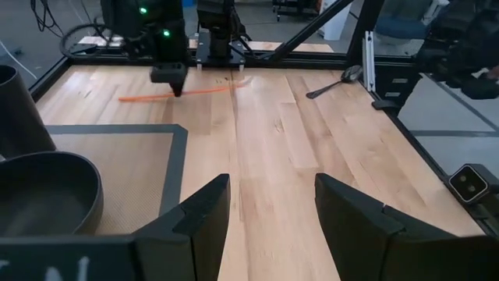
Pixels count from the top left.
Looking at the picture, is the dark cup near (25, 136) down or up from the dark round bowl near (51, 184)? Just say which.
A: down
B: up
B
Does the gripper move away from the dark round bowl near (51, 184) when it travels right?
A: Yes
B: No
A
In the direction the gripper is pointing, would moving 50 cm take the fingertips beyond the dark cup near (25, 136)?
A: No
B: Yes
B
